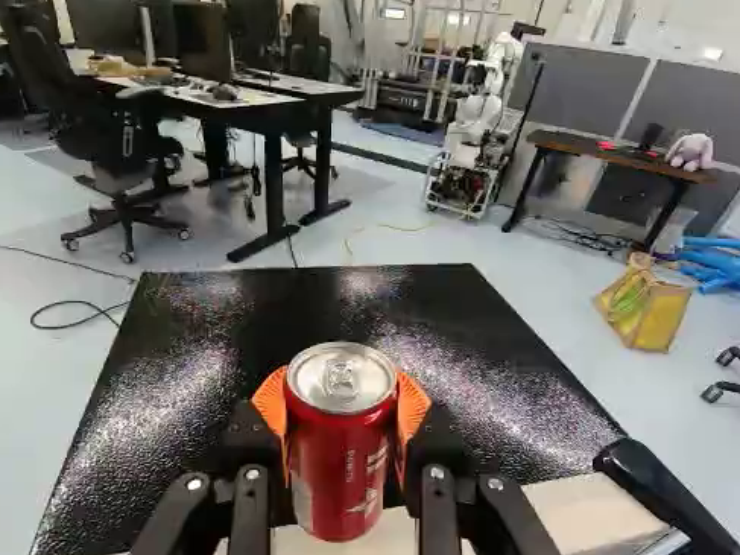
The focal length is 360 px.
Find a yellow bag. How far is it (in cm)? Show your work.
Pixel: (643, 307)
Edge pixels: (614, 283), (677, 330)
Size in pixels = √((677 − 614)² + (330 − 283)²) = 79 px
True size ≈ 37.9 cm
Distance from the camera = focal length × true size / size in pixels = 360 × 37.9 / 79 = 172.7 cm
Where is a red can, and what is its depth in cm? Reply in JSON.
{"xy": [339, 383], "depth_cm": 17.3}
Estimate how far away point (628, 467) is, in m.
0.286
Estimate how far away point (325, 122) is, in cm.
227.7
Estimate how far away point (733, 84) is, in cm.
215.6
